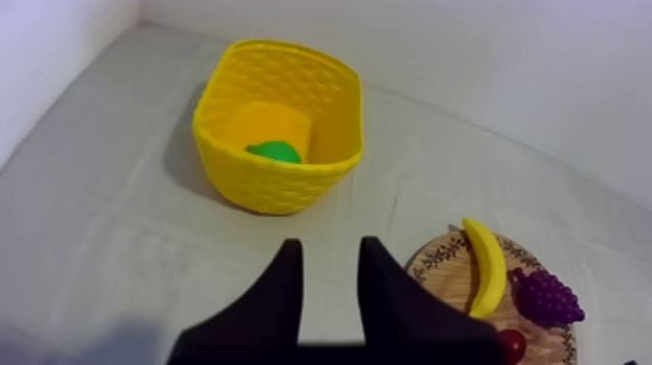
how far away is pixel (521, 25) from the camera in this shot
1) 325mm 2) 539mm
2)

Does the basket near (280, 184) fall at a range of less than 700mm from the camera?
1) Yes 2) No
1)

Which lies at the greater depth: pixel (525, 134) or pixel (463, 303)?
1) pixel (525, 134) 2) pixel (463, 303)
1)

